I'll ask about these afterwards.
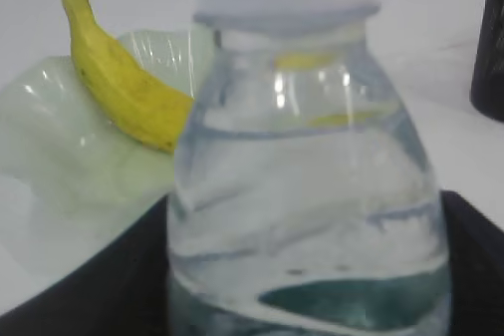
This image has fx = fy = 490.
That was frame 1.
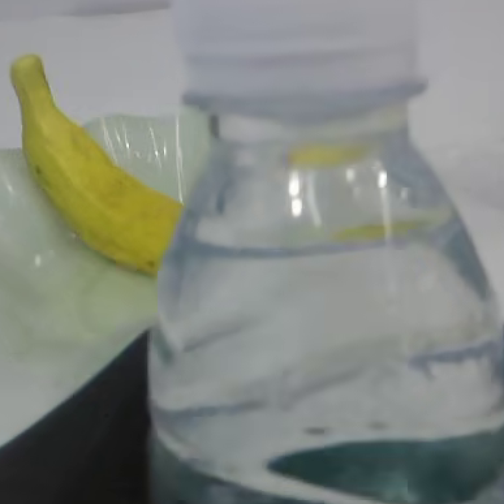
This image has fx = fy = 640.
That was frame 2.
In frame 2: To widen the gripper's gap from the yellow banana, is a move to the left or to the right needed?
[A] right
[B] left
[A]

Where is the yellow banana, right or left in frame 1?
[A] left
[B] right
[A]

